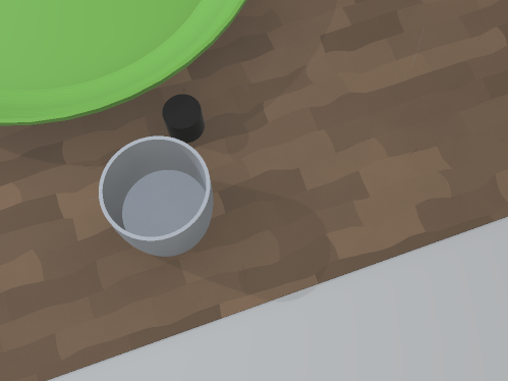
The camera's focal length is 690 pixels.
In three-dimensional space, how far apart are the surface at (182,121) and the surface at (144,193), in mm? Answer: 38
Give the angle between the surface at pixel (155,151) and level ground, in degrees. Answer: 88
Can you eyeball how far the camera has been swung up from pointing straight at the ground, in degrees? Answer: 21
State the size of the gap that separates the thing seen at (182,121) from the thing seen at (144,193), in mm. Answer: 15
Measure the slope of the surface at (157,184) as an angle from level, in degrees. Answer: 0
